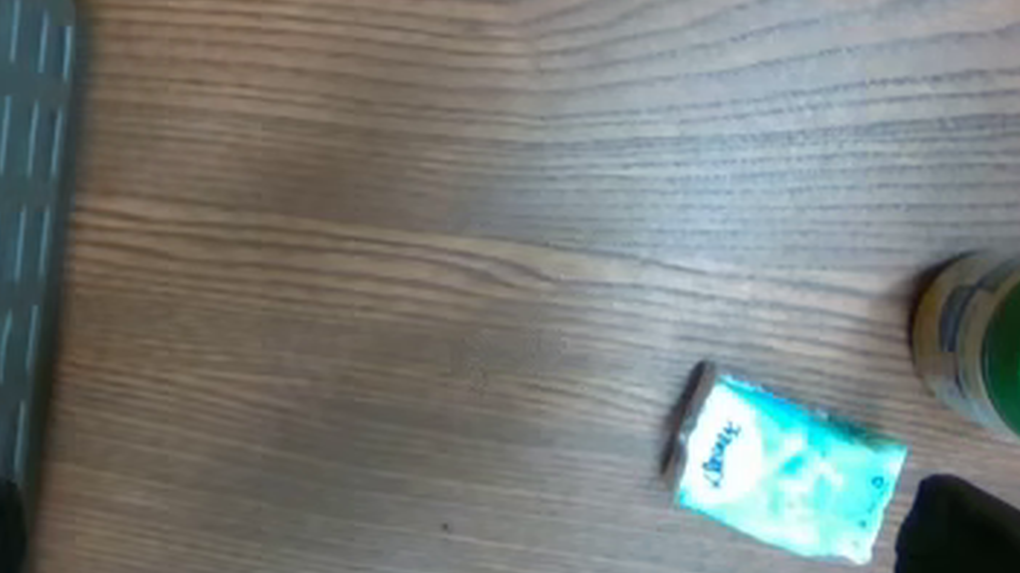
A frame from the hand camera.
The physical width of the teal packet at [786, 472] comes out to 2.0 inches.
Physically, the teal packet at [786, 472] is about 3.0 inches in length.
